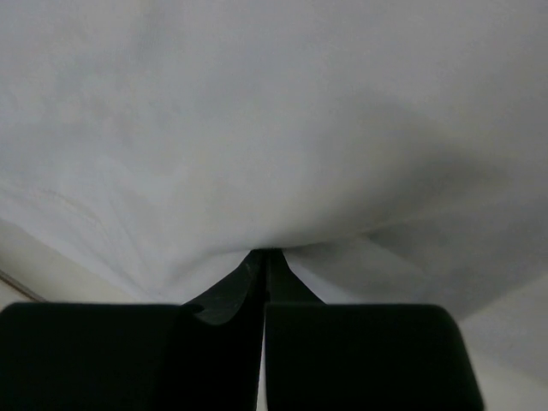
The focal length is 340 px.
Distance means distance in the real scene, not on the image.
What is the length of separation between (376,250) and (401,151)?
0.042 metres

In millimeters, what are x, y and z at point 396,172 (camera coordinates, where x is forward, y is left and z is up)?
(99, -34, 9)

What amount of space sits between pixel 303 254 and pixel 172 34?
0.093m

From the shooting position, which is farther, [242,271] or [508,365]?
[508,365]

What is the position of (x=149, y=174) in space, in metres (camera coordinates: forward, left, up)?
(0.156, 0.061, 0.013)

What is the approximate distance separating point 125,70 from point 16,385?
119 mm

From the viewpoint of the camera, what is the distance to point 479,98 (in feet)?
0.260

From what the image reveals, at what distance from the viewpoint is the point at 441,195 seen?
9.9 centimetres

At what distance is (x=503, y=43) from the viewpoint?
7.2cm

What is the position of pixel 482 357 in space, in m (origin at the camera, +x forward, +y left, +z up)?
(0.131, -0.079, -0.061)

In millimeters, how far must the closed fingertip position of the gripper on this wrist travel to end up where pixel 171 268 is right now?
76

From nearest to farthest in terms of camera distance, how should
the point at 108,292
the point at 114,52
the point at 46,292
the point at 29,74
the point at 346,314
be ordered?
the point at 346,314 < the point at 114,52 < the point at 29,74 < the point at 108,292 < the point at 46,292

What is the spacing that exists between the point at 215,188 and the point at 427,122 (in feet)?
0.277

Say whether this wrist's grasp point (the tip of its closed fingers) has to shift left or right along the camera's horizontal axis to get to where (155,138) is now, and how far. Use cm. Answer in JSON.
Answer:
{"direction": "left", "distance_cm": 4.7}

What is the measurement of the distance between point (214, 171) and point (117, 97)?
0.050 m

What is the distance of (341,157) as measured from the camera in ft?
0.340

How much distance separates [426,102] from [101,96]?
0.126 m

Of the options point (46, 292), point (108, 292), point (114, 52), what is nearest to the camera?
point (114, 52)

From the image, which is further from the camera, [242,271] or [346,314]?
[242,271]

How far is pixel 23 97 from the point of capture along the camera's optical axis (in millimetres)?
164

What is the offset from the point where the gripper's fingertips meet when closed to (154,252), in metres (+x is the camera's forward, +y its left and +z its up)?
(0.043, 0.067, -0.009)

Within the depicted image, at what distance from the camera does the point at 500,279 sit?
4.17 inches

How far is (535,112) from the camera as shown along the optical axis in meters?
0.077

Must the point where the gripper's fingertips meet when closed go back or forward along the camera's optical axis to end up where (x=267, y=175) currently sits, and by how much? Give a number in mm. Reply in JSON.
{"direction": "back", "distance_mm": 28}

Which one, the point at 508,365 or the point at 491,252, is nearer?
the point at 491,252

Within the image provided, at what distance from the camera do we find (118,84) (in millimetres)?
130

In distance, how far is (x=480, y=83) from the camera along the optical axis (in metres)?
0.077
